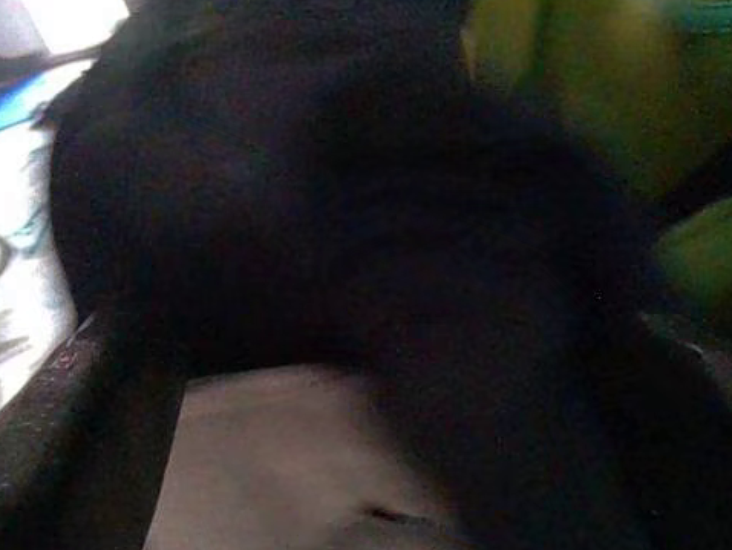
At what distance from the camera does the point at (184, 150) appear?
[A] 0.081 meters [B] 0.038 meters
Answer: [A] 0.081 meters
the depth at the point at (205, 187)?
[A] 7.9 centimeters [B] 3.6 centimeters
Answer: [A] 7.9 centimeters
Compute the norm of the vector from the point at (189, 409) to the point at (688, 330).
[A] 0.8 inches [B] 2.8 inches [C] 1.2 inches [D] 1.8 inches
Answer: [B] 2.8 inches
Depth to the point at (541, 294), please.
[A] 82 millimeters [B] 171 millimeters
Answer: [A] 82 millimeters
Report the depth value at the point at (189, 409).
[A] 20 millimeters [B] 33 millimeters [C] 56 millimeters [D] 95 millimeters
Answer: [D] 95 millimeters
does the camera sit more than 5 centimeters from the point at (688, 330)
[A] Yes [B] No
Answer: [A] Yes
